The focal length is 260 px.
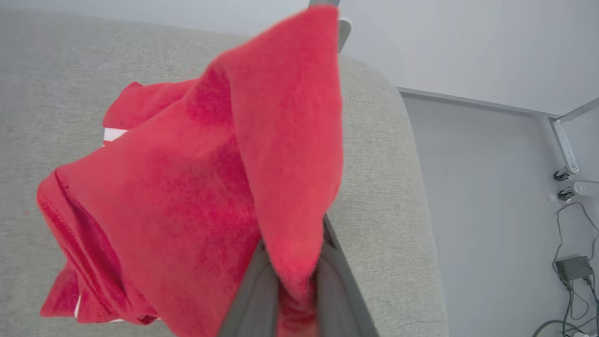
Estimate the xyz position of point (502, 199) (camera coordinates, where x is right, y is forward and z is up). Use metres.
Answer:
(0.710, 0.908, -0.110)

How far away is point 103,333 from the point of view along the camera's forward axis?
6.98 inches

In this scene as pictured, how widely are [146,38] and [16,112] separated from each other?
5.81 inches

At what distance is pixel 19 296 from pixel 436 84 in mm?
945

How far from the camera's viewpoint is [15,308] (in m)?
0.167

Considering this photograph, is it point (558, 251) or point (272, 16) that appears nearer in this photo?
point (272, 16)

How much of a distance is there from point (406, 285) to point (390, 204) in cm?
7.7

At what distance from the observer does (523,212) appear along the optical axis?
917 mm

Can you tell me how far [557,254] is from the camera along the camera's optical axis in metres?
0.942

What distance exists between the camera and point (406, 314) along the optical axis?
9.37 inches

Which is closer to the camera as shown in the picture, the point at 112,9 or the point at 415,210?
the point at 415,210

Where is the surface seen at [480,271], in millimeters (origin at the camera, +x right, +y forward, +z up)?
(559, 799, -319)

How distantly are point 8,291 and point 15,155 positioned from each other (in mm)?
108

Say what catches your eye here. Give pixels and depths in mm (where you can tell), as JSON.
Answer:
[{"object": "garment", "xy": [194, 196]}, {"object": "small box", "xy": [572, 269], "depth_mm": 941}]

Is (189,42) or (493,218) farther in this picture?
(493,218)

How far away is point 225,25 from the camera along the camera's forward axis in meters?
0.442

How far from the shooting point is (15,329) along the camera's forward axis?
16.3cm

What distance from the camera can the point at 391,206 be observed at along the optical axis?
273mm
